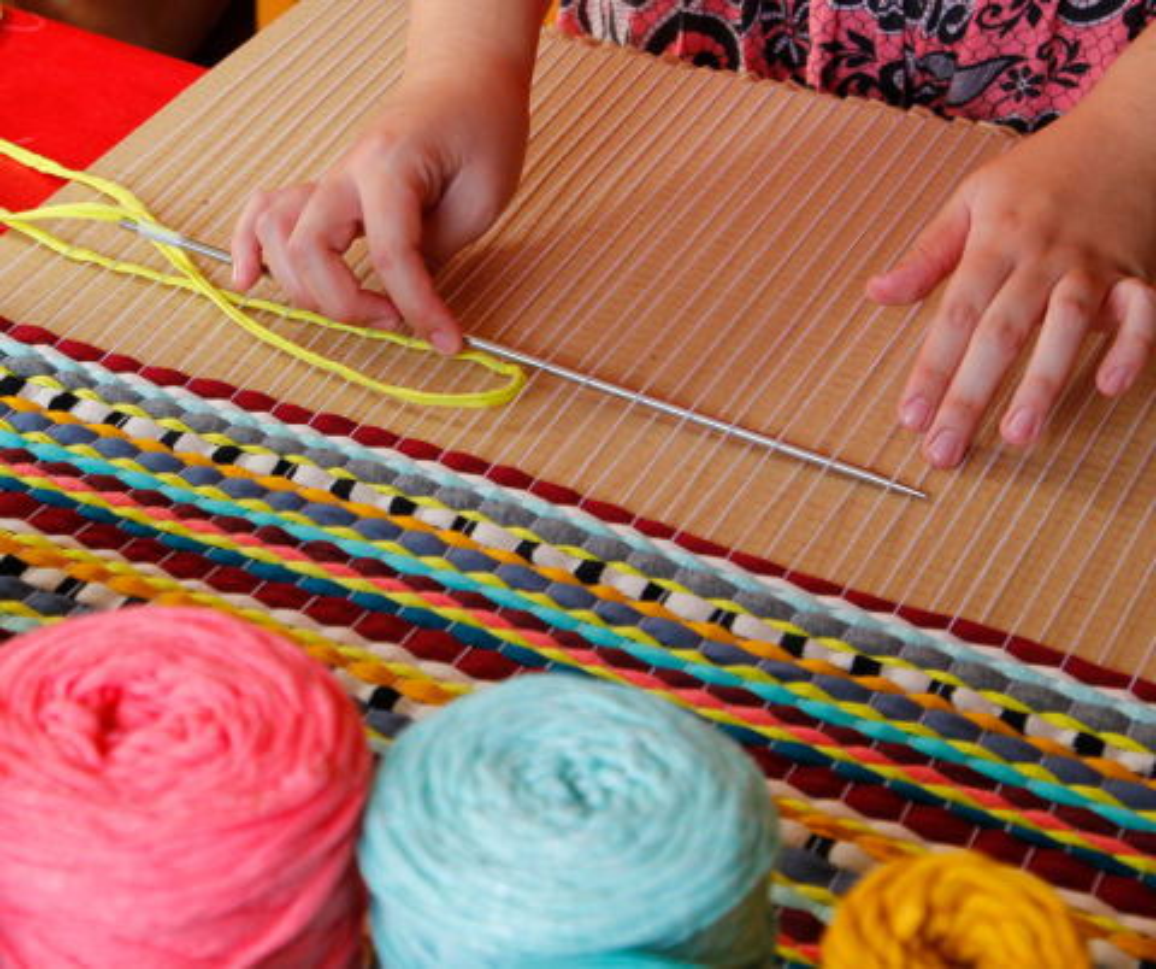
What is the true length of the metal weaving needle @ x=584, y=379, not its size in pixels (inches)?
approximately 11.0 inches
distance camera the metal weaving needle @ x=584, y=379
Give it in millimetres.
approximately 595 millimetres
